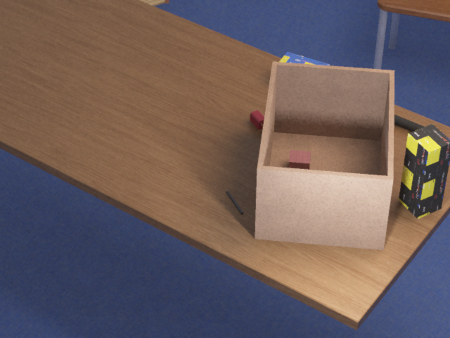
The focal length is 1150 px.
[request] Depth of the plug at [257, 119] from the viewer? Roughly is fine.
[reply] Around 10 ft.
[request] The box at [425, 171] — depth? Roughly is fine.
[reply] That's 9 ft.
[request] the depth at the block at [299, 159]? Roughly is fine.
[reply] Roughly 9 ft from the viewpoint.
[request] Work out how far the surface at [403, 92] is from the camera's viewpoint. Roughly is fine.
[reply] The camera is 14 ft from the surface at [403, 92].
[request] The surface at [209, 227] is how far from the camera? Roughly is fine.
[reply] Looks like 9 ft.
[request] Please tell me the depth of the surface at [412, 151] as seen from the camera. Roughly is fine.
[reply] That's 9 ft.
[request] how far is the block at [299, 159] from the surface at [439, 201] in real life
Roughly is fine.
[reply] roughly 1 ft
